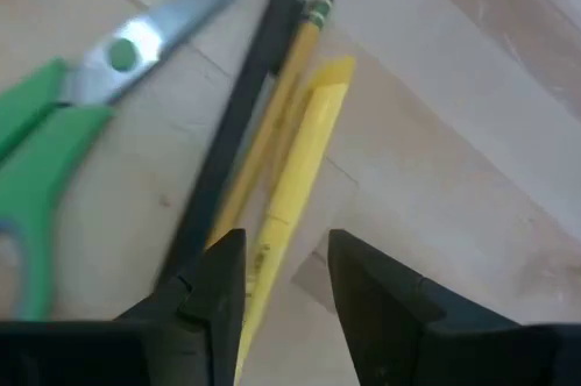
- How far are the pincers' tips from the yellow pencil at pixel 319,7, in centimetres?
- 9.0cm in a straight line.
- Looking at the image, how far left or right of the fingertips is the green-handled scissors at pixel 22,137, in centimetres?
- 8.2cm to the left or so.
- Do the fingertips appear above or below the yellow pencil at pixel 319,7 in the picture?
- In the picture, the fingertips are below the yellow pencil at pixel 319,7.
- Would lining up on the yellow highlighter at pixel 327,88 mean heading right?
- yes
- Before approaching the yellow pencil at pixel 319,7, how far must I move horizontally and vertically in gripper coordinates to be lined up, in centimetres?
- It's 1.5cm to the right and 6.6cm up.
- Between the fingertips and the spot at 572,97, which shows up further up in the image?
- The spot at 572,97 is further up in the image.
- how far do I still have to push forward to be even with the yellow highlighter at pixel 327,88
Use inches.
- 1.5in ahead.
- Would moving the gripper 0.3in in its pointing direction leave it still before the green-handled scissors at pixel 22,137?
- yes
